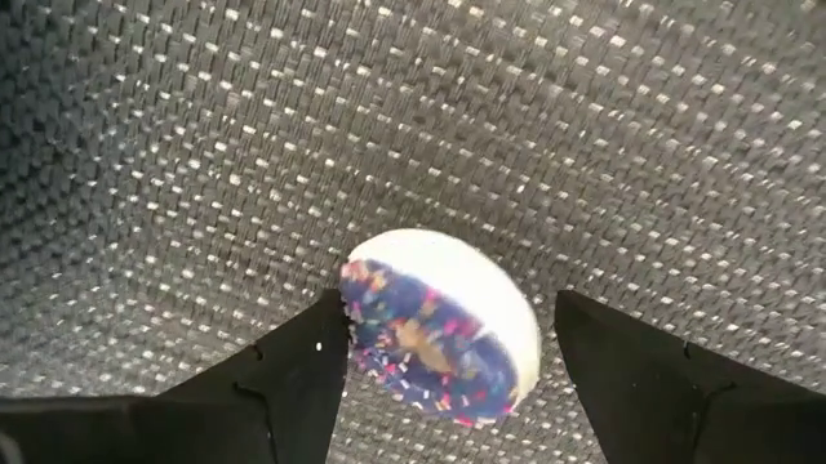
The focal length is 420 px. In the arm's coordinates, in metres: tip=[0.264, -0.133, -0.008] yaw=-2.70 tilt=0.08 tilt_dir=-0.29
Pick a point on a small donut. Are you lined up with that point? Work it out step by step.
Small donut: pixel (439, 335)
Going straight down, the gripper lands at: (457, 309)
Error right in the picture ≈ -0.005 m
Error up in the picture ≈ 0.004 m
Picture right, in the arm's axes = (cos(yaw), sin(yaw)) = (cos(-2.70), sin(-2.70)) = (-0.904, -0.427)
Picture up, in the arm's axes = (-sin(yaw), cos(yaw)) = (0.427, -0.904)
Move = error right · picture right + error up · picture up = -0.005 · (-0.904, -0.427) + 0.004 · (0.427, -0.904) = (0.006, -0.001) m
Goal = tip + move = (0.264, -0.133) + (0.006, -0.001) = (0.270, -0.134) m
Length of the move = √(0.006² + (-0.001)²) = 0.006 m
Lined up (within 0.02 m)? 0.006 < 0.02, so yes
